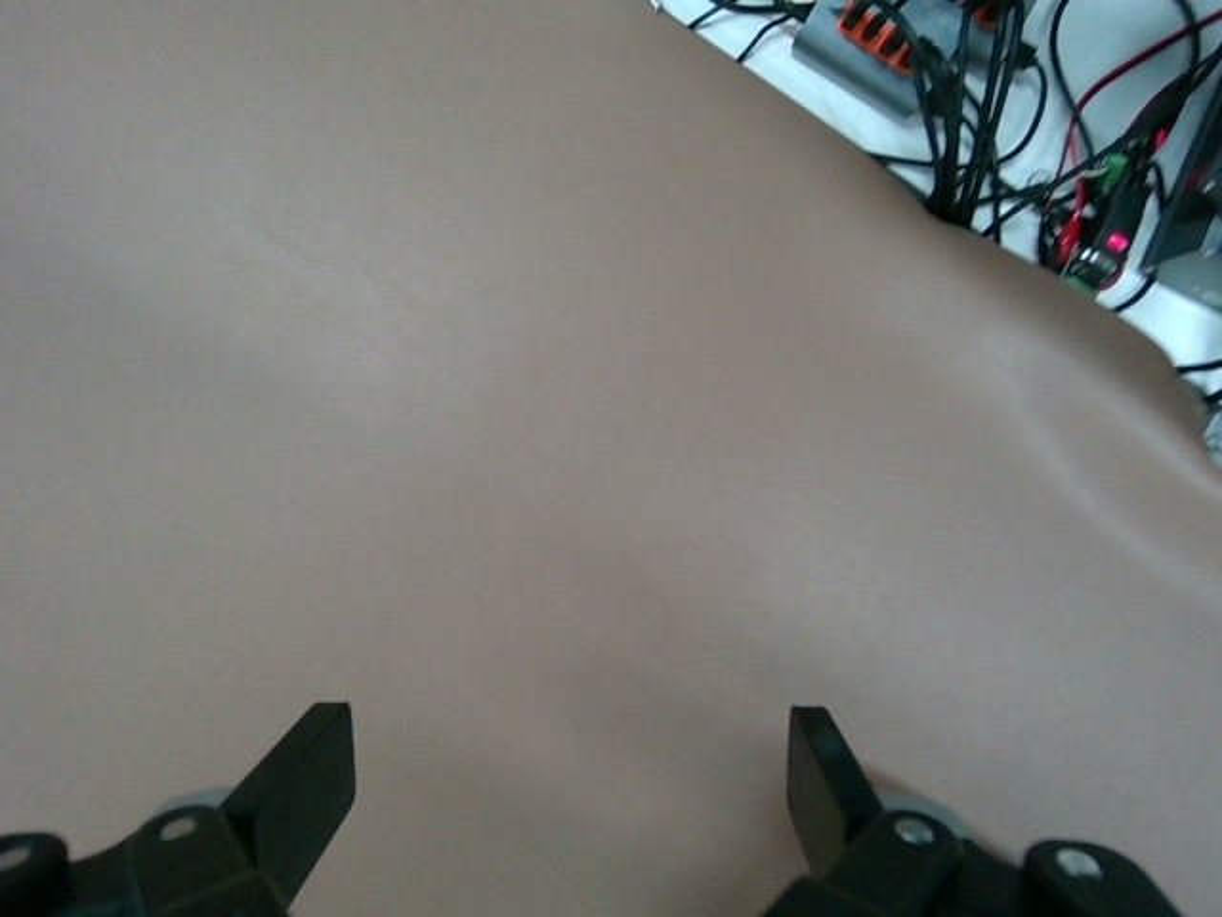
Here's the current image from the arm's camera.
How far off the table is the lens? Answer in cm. about 48.3 centimetres
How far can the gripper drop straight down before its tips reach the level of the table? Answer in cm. about 32.0 centimetres
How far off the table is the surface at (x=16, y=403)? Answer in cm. about 0.0 centimetres
